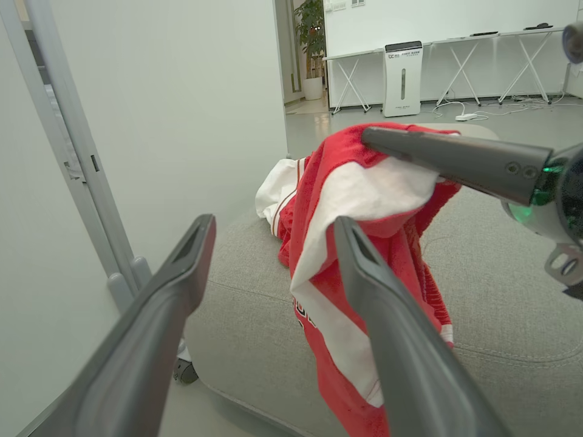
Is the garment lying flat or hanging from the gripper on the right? Part of it is hanging from the gripper on the right.
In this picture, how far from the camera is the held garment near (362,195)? 0.144 metres from the camera.
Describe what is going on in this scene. A gripper on the right is holding up part of a red and white garment over a grey surface, while another gripper's fingers are open in the foreground. Behind them is a bright room with white tables along a wall, a white upright appliance and a potted plant.
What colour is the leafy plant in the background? The plant is green.
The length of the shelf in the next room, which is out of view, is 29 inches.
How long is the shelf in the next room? The shelf in the next room is 29 inches long.
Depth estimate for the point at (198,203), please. 0.881 metres or so.
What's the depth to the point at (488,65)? 3.006 metres, roughly.
